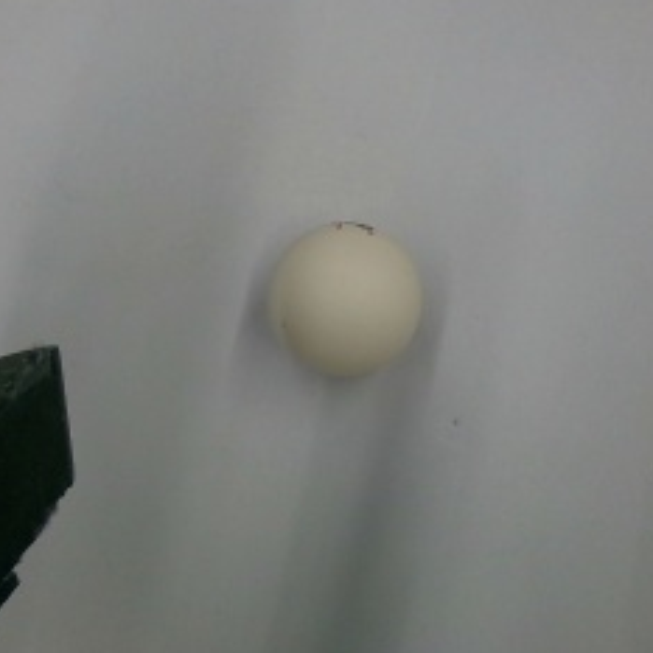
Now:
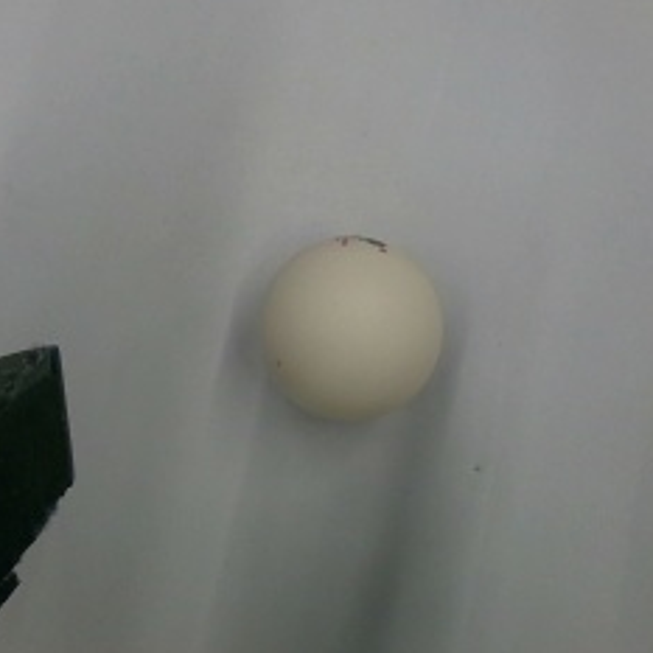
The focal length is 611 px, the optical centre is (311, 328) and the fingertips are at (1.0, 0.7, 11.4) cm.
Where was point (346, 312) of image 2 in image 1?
[336, 284]
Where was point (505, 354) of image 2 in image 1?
[482, 326]
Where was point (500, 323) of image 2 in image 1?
[477, 299]
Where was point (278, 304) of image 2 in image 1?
[280, 282]
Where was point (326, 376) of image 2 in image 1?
[319, 339]
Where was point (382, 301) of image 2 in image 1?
[367, 276]
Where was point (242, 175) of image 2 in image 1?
[256, 171]
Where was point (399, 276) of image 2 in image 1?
[384, 255]
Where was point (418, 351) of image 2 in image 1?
[399, 319]
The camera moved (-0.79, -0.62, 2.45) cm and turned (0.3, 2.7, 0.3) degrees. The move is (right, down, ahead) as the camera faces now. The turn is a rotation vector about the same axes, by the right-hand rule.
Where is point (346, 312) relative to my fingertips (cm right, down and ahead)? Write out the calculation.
Match in image 1: (336, 284)
Lens distortion: small
Without the rotation = (336, 284) rotated by (-0.3, -2.7, -0.3) degrees = (307, 287)
Shift in x = 307 - 346 = -39 px
Pixels from centre = 307 - 311 = -4 px
Depth = (focal length × move right - pixels from centre × move ahead) / shift = (611 × (-0.79) - (-4) × 2.45) / (-39) = (-482.69 - (-9.8)) / (-39) = -472.89 / (-39) = 12.1 cm
Right of the camera = (x - centre x) × depth / focal length = (346 - 311) × 12.1 / 611 = 0.7 cm
Down from the camera = (y - centre y) × depth / focal length = (312 - 328) × 12.1 / 611 = -0.3 cm
From the fingertips = (right, down, depth) - fingertips = (0.7, -0.3, 12.1) - (1.0, 0.7, 11.4) = (-0.3, -1.0, 0.7) cm
Would the fingertips close on that exact spot? maybe
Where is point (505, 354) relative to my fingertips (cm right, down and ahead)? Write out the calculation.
Match in image 1: (482, 326)
Lens distortion: small
Without the rotation = (482, 326) rotated by (-0.3, -2.7, -0.3) degrees = (451, 328)
Shift in x = 451 - 505 = -54 px
Pixels from centre = 451 - 311 = 140 px
Depth = (focal length × move right - pixels from centre × move ahead) / shift = (611 × (-0.79) - 140 × 2.45) / (-54) = (-482.69 - 343) / (-54) = -825.69 / (-54) = 15.3 cm
Right of the camera = (x - centre x) × depth / focal length = (505 - 311) × 15.3 / 611 = 4.9 cm
Down from the camera = (y - centre y) × depth / focal length = (354 - 328) × 15.3 / 611 = 0.7 cm
From the fingertips = (right, down, depth) - fingertips = (4.9, 0.7, 15.3) - (1.0, 0.7, 11.4) = (3.9, 0.0, 3.9) cm
Would the fingertips close on that exact spot? no
